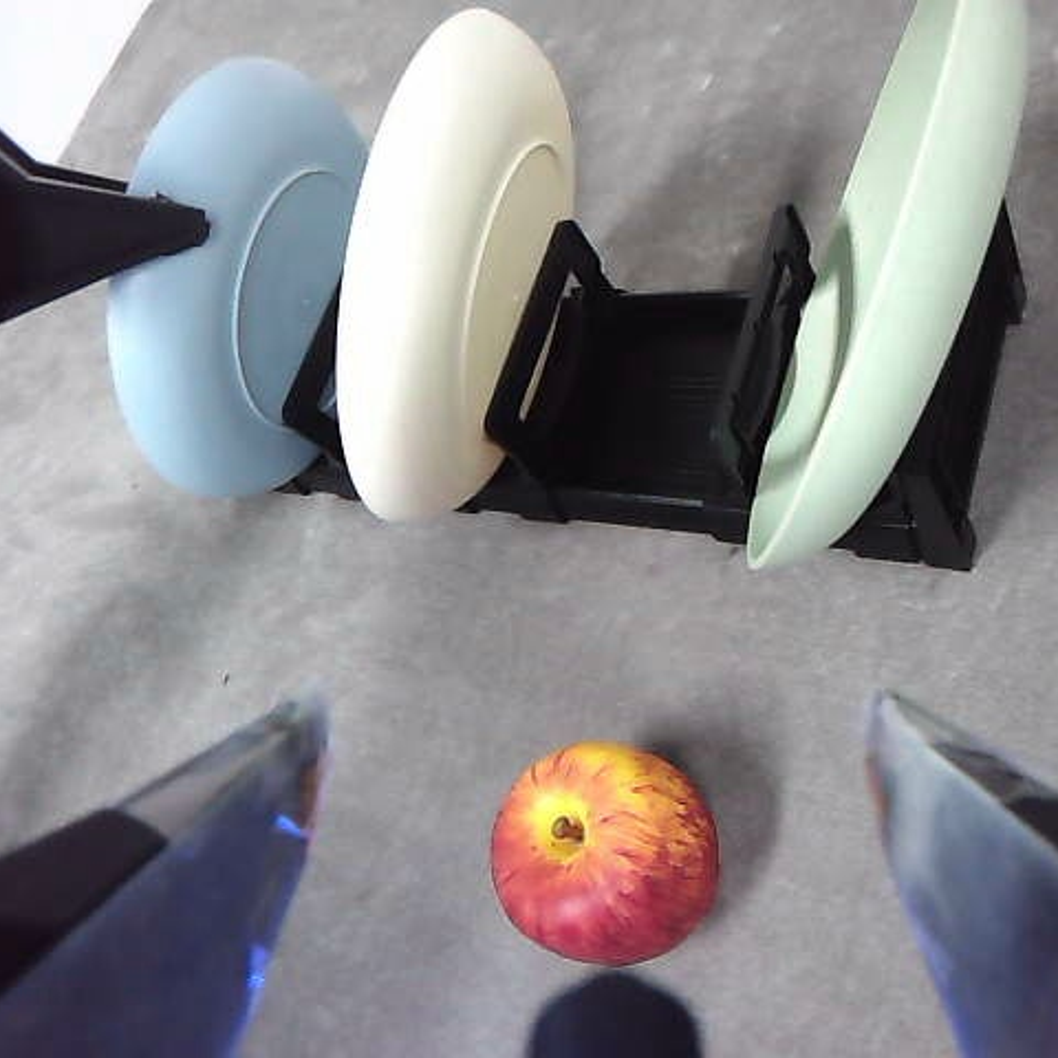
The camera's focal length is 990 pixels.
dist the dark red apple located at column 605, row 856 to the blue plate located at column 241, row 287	10.9 inches
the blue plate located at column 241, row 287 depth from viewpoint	16.5 inches
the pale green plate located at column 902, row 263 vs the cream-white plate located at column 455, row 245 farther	The cream-white plate
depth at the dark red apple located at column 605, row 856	12.3 inches
